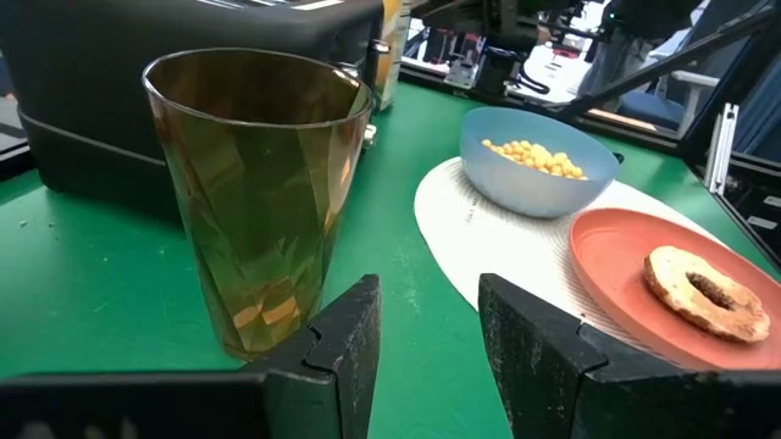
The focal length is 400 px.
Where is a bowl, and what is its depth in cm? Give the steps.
Location: (538, 194)
Endpoints: (460, 141), (604, 189)
Size in the image = sqrt((604 - 460)^2 + (189 - 141)^2) = 152 px
Physical size: about 14.7 cm
Distance = focal length * physical size / size in the image = 400 * 14.7 / 152 = 38.7 cm
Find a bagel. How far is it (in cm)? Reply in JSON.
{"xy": [705, 298], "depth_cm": 33.6}
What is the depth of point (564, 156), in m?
0.472
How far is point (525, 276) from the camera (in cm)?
33.9
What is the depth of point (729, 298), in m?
0.347
